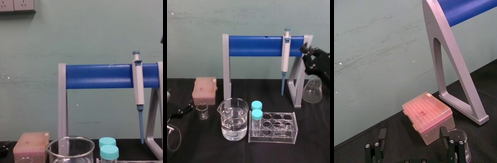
Can you tell how far point (468, 96) is from the camera, in centimetres? Round it.
Answer:
Point (468, 96) sits about 26 centimetres away.
What is the depth value of the pink box at (428, 115), in centimetres? Round it.
Answer:
28 centimetres.
So how far away from us is point (490, 113) in this picture, in centimetres? Round it.
Answer:
29 centimetres from the camera.
How far from the camera would you say point (346, 9) is, in centimetres? Round it.
Answer:
The depth is 54 centimetres.
